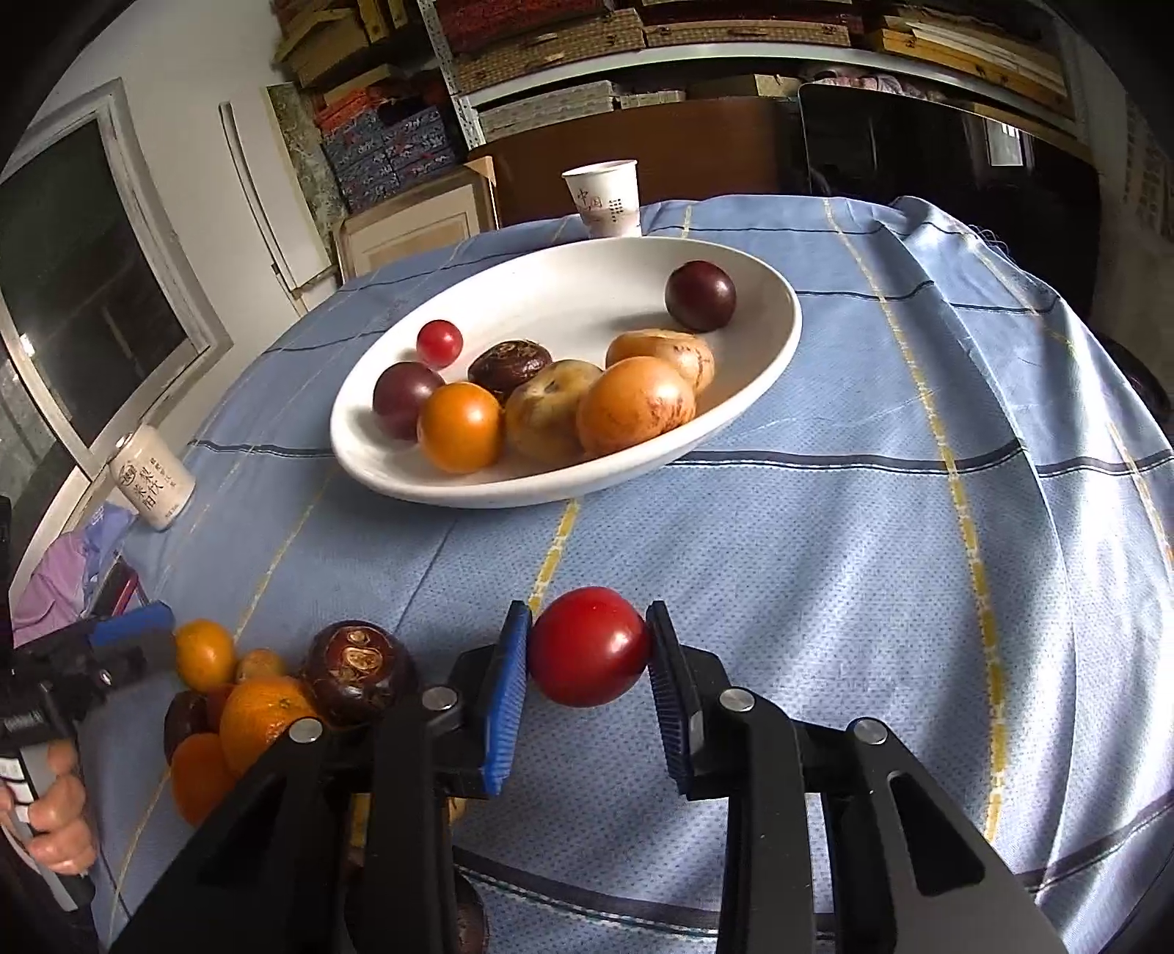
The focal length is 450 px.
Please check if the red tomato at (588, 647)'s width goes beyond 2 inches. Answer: No.
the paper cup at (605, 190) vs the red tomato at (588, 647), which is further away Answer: The paper cup.
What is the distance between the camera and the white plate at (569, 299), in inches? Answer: Approximately 11.7 inches.
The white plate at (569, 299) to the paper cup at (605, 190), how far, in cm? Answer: The distance is about 15.4 centimetres.
